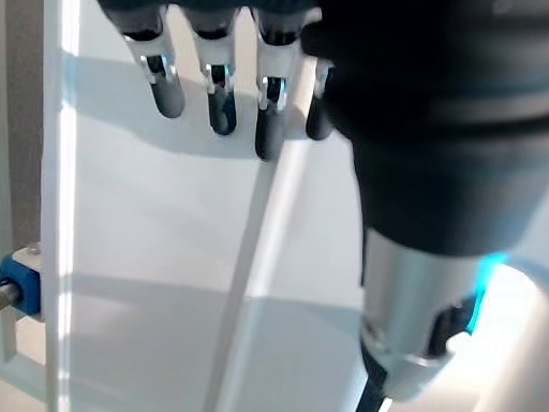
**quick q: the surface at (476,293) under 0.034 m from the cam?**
No.

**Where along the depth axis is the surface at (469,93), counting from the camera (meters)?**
In this image, the depth of the surface at (469,93) is roughly 0.049 m.

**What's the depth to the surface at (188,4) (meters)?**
Looking through the camera, the surface at (188,4) is about 0.080 m away.

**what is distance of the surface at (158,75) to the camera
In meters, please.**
The camera is separated from the surface at (158,75) by 0.149 m.

